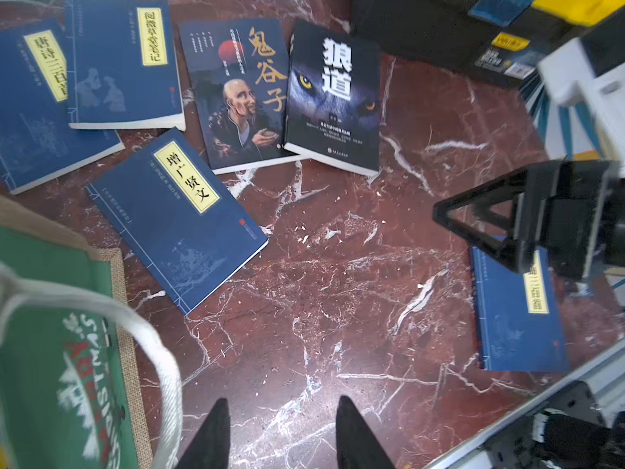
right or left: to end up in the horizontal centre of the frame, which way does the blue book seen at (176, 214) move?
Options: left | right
right
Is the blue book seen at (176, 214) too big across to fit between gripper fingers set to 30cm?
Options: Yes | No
No
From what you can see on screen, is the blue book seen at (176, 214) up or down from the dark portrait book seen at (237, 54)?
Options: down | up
down
